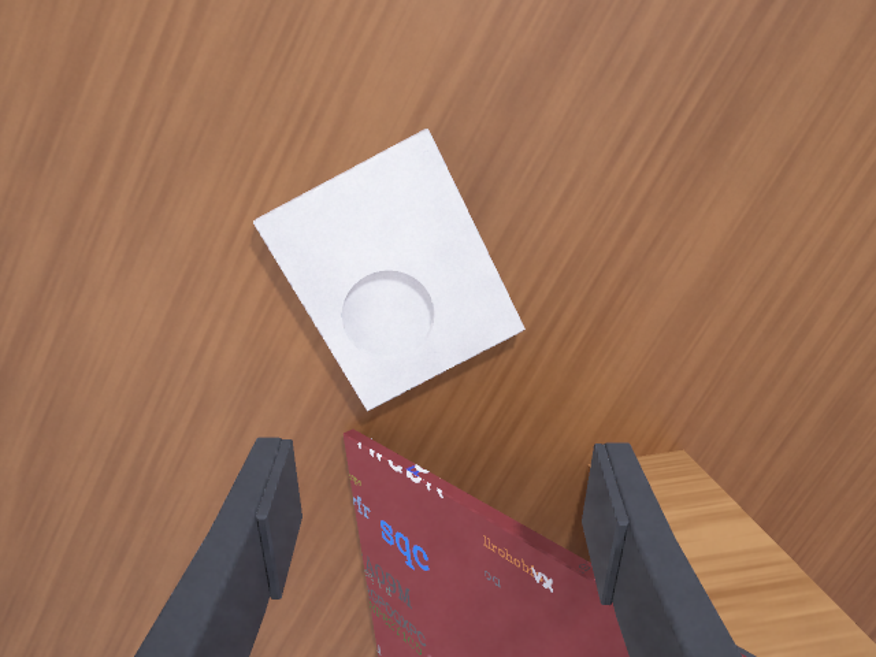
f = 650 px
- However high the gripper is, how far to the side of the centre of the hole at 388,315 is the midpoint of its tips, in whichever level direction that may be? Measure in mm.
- ~15 mm.
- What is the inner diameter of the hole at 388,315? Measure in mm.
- ~30 mm.
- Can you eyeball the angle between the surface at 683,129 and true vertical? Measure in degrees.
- ~90°.
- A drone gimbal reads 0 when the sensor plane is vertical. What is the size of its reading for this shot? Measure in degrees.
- ~71°.
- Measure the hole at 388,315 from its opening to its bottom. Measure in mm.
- ~4 mm.
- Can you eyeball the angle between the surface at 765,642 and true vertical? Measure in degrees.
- ~0°.
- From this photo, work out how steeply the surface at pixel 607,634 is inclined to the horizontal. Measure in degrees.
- ~57°.
